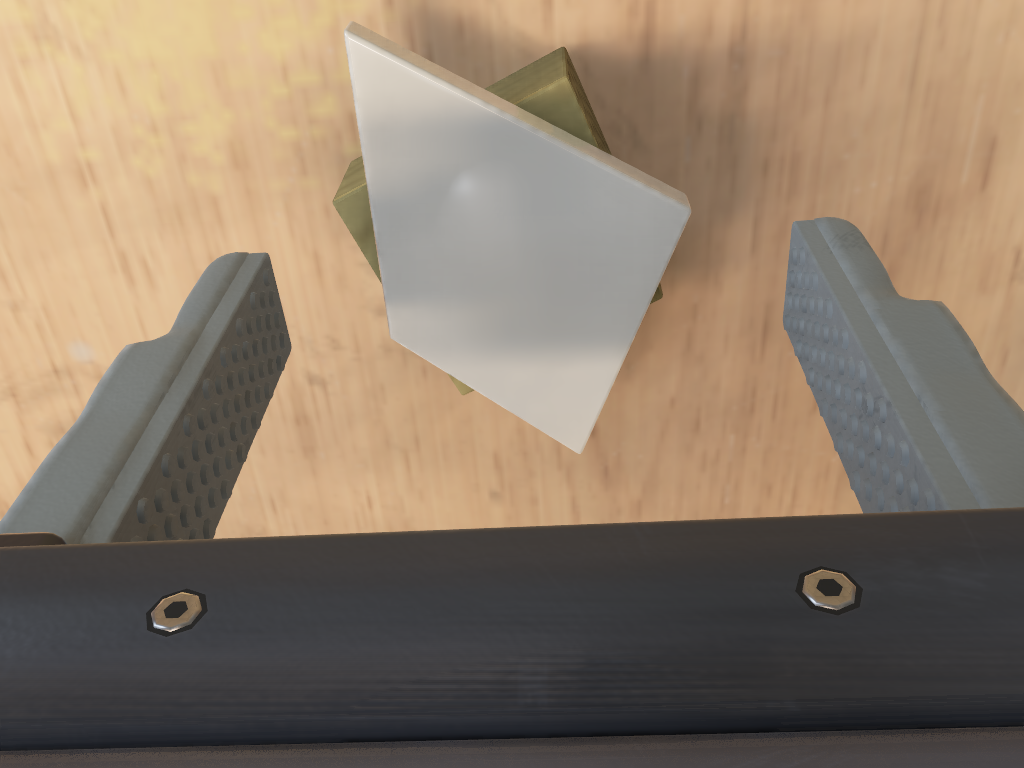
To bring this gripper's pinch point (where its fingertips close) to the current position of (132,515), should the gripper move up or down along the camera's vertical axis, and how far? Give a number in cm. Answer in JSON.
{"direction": "down", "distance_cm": 3.2}

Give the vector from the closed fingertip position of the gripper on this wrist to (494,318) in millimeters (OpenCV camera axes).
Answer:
(-7, 4, 23)

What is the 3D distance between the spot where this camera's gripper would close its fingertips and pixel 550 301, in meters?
0.022

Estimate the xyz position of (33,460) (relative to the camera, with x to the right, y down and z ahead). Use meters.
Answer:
(-0.128, 0.020, 0.249)

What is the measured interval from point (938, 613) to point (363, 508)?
0.663 ft

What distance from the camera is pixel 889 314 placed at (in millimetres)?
125

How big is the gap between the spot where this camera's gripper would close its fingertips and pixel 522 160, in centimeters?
2.4

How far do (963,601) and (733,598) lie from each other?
17 mm

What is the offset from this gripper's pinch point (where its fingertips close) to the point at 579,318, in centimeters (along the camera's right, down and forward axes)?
(1.0, 0.4, 2.3)

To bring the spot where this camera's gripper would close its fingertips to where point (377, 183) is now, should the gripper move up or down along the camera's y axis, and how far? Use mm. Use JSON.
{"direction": "up", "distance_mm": 20}

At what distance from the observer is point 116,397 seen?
0.406 ft

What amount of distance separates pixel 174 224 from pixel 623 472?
0.126 metres

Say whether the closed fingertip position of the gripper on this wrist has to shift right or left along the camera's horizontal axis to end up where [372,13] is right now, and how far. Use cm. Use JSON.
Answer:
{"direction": "left", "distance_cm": 3.0}

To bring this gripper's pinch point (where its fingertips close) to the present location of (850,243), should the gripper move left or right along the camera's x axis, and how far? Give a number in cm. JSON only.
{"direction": "right", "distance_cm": 4.9}

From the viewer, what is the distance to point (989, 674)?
0.063 m

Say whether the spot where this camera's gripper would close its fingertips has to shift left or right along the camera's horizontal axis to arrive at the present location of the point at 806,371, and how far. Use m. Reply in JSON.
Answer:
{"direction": "right", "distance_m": 0.043}

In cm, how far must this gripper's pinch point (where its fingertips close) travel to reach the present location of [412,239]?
2.8

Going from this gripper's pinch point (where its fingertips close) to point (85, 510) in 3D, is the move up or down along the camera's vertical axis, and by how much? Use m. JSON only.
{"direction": "down", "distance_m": 0.031}

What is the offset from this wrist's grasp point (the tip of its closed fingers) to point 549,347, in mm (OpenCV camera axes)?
(5, 10, 27)

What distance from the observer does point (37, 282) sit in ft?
0.718
